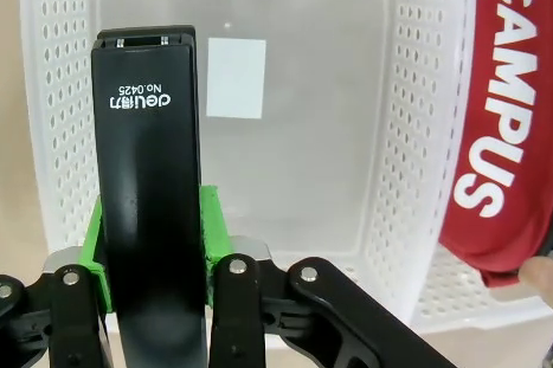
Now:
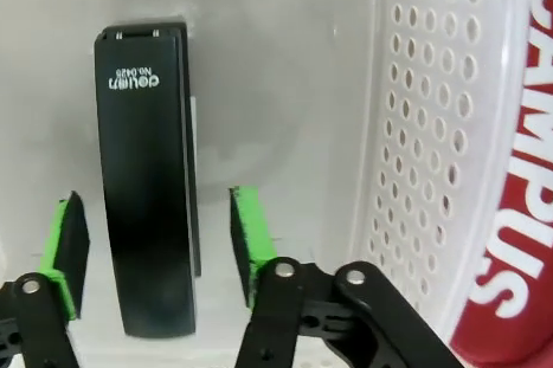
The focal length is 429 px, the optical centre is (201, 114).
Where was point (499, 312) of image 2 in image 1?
[482, 214]
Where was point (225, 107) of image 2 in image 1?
[285, 49]
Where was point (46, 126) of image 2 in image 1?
hidden
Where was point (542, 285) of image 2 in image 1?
[514, 192]
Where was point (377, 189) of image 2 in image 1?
[389, 118]
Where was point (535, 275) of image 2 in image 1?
[508, 184]
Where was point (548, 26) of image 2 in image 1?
[509, 2]
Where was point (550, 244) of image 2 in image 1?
[518, 160]
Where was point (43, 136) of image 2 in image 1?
hidden
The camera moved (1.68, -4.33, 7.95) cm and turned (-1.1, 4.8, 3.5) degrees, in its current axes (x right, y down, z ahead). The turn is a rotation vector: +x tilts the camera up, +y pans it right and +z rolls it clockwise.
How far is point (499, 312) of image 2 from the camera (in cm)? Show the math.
In image 1: (482, 214)
Lens distortion: too large to triangulate
Depth ≈ 14.4 cm
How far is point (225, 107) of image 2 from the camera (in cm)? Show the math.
In image 1: (285, 49)
Lens distortion: small
Corrected for the turn = (285, 49) rotated by (1.1, -4.8, -3.5) degrees = (244, 38)
Parallax in y = 38 - 107 = -69 px
Pixels from centre = 38 - 114 = -76 px
Depth = (focal length · move down - pixels from centre · move ahead) / parallax = (429 · (-4.33) - (-76) · 7.95) / (-69) = (-1857.57 - (-604.2)) / (-69) = -1253.37 / (-69) = 18.2 cm
